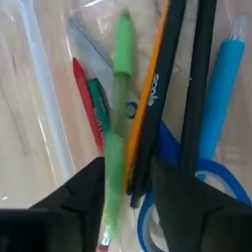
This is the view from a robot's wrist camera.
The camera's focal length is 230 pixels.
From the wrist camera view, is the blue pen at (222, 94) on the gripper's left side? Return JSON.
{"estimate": false}
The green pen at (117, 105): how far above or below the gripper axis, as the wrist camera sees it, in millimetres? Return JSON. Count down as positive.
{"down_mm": -18}
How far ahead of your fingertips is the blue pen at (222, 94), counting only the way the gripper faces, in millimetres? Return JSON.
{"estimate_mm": 35}
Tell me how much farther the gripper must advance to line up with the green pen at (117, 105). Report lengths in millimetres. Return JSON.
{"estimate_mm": 50}
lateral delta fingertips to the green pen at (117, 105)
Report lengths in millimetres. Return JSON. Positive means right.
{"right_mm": -4}
